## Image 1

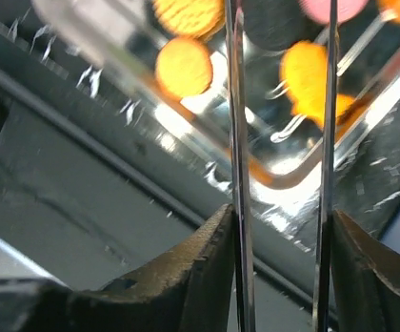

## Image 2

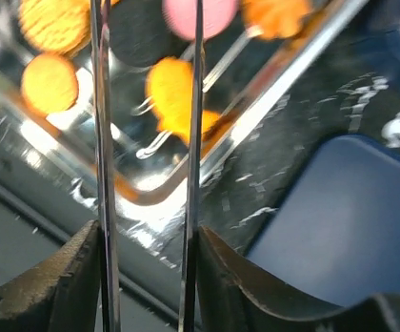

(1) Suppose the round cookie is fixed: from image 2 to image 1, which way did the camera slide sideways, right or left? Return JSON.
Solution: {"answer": "left"}
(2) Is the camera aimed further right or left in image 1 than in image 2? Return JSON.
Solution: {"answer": "left"}
